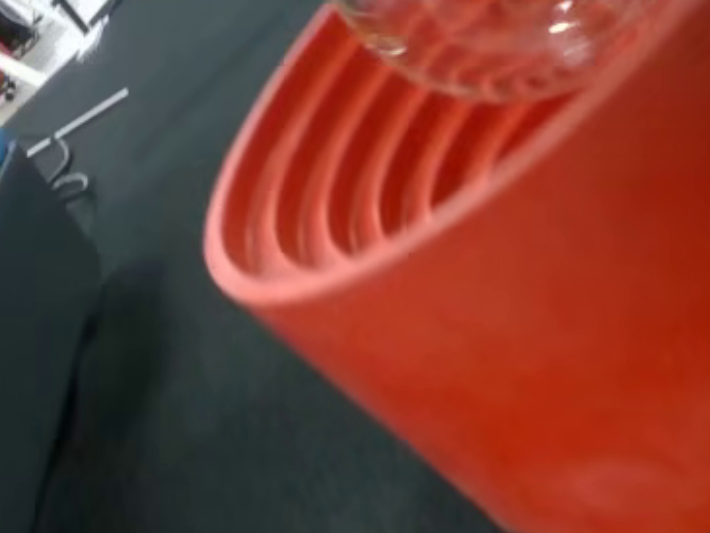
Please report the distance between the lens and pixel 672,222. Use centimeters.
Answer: ~10.8 centimeters
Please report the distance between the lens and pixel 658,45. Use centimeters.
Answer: ~10.2 centimeters
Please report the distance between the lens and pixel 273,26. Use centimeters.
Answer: ~42.4 centimeters
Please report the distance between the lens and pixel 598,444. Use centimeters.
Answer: ~12.4 centimeters
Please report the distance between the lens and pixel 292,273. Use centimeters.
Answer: ~14.6 centimeters
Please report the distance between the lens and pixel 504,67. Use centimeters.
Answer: ~13.6 centimeters
